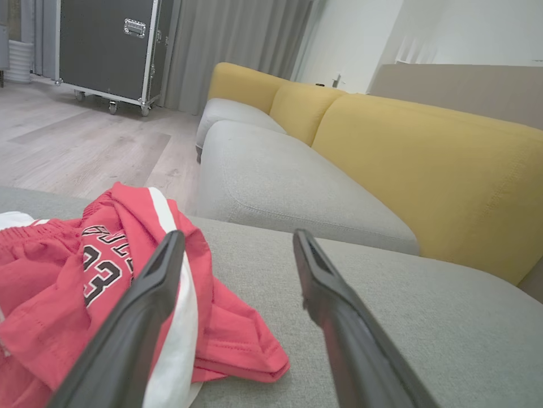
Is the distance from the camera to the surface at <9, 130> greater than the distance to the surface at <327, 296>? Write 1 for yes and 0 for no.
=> 1
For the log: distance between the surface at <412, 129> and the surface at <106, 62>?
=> 2216 millimeters
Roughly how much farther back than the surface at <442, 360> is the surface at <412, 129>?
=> 700 millimeters
